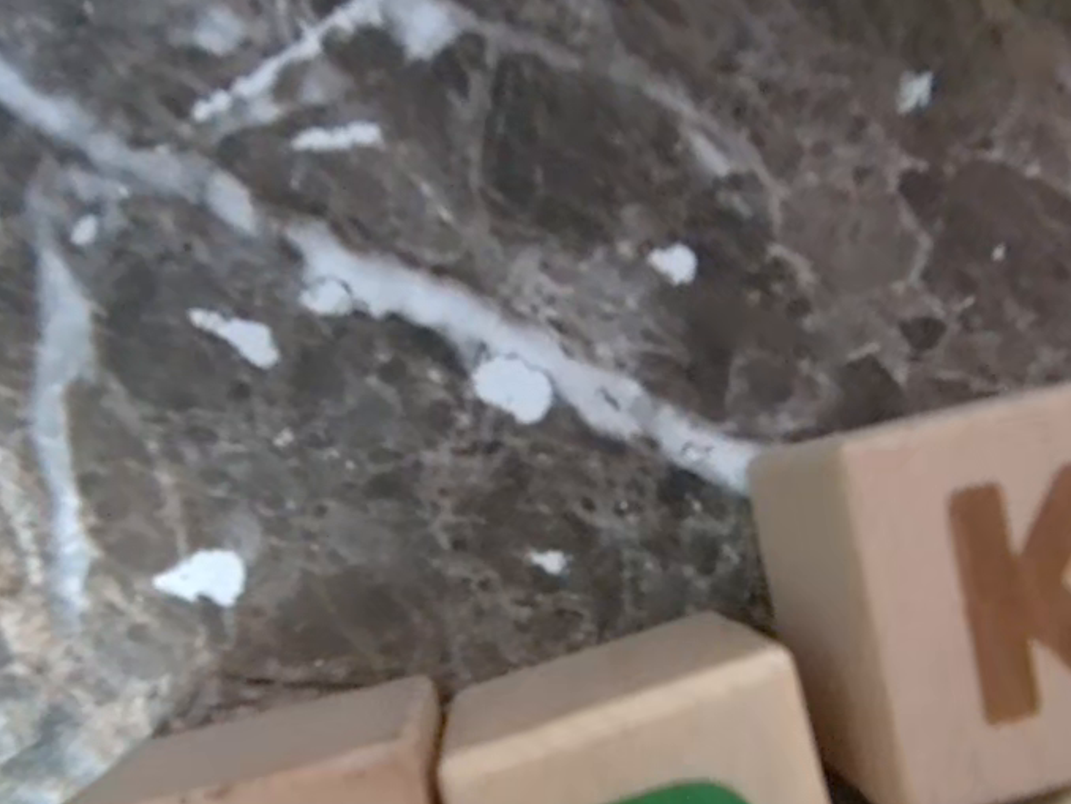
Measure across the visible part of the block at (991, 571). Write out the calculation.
Physical size ≈ 3.0 cm
Endpoints: (954, 409), (1042, 791)
Apparent size = √((1042 - 954)² + (791 - 409)²) = 392 px
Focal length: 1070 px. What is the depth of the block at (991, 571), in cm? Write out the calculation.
Distance from the camera = focal length × physical size / apparent size = 1070 × 3.0 / 392 = 8.2 cm
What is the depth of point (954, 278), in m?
0.115
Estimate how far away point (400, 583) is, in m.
0.110
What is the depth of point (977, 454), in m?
0.085
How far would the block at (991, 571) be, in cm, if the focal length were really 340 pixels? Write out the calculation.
Distance from the camera = focal length × physical size / apparent size = 340 × 3.0 / 392 = 2.6 cm
